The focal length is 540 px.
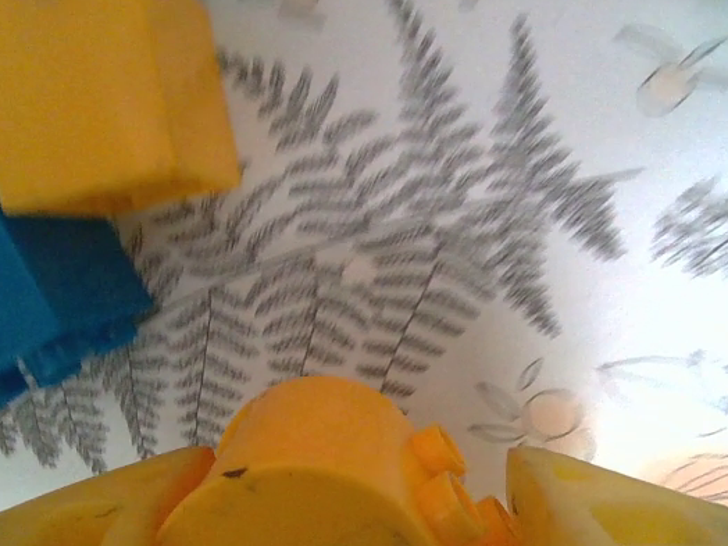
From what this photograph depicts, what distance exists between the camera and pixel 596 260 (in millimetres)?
107

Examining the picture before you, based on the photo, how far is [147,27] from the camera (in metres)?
0.08

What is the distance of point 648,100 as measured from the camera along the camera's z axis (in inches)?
4.07

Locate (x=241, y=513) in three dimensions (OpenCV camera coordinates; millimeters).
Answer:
(-16, 30, 68)

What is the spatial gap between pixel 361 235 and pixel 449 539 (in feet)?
0.20

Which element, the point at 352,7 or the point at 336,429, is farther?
the point at 352,7

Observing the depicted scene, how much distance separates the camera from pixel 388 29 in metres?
0.11

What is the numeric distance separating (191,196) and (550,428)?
0.294 ft

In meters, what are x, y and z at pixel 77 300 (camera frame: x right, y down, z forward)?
(-0.051, 0.005, 0.095)

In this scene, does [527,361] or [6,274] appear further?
[527,361]

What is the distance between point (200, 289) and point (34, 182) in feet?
0.13

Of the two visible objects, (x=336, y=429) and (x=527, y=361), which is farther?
(x=527, y=361)

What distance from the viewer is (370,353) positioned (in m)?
0.11

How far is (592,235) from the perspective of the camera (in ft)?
0.35

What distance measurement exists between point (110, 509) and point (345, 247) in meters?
0.06

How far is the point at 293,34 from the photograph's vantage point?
11.1 centimetres

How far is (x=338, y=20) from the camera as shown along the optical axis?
0.359 feet

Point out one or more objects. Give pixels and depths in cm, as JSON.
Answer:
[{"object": "held orange-yellow brick", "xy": [306, 443], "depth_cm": 7.4}, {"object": "dark blue brick", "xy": [0, 277], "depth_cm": 8.8}, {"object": "loose yellow brick", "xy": [89, 75], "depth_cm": 8.4}]
